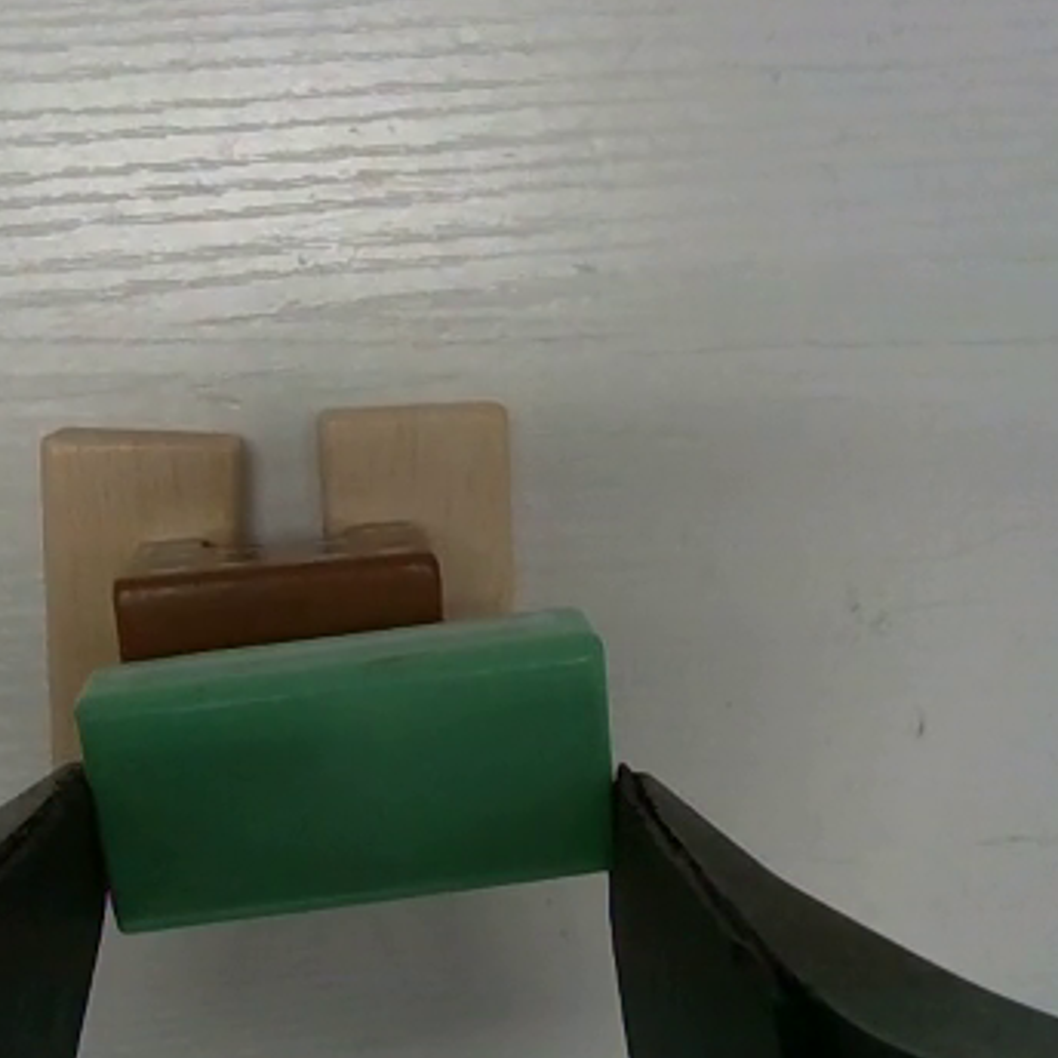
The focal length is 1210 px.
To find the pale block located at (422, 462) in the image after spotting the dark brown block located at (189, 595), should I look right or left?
right
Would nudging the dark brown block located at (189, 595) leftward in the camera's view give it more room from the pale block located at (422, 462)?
yes
